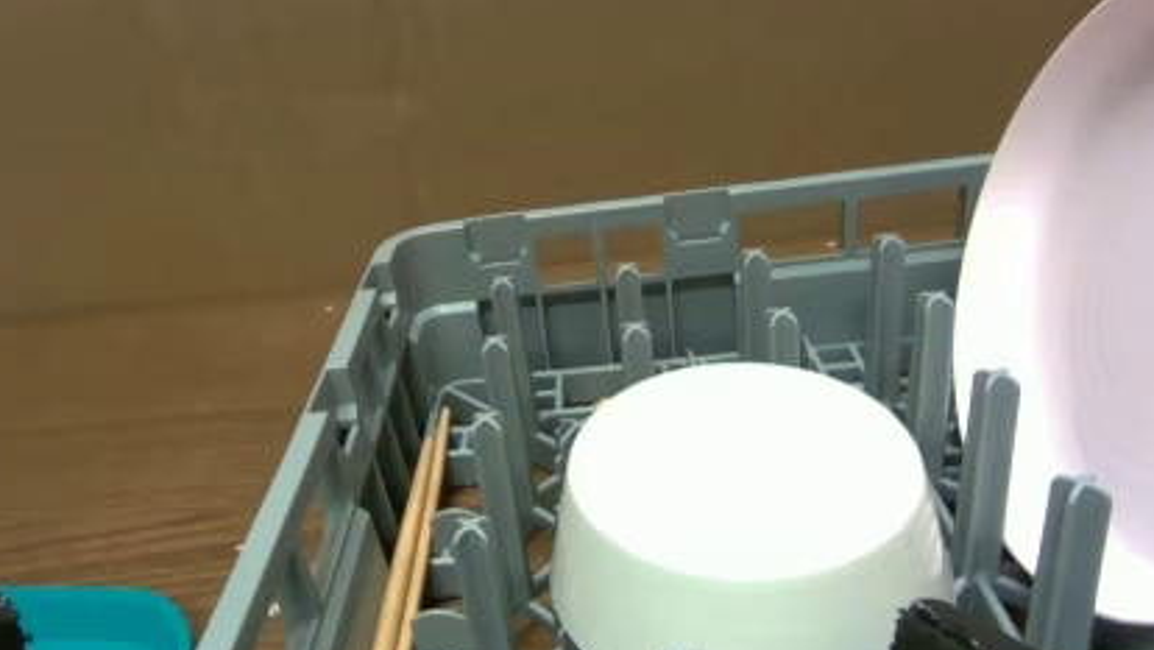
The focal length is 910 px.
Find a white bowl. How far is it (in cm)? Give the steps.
Position in the image: (751, 545)
Edge pixels: (556, 542), (940, 542)
Size in the image = 940 − 556 = 384 px
Physical size ≈ 10.2 cm
Depth = focal length × physical size ÷ size in the image = 910 × 10.2 ÷ 384 = 24.2 cm
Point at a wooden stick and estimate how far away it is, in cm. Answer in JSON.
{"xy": [422, 553], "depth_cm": 35.5}
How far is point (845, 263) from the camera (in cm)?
41.3
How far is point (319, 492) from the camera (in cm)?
31.3
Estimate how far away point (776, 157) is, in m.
0.577
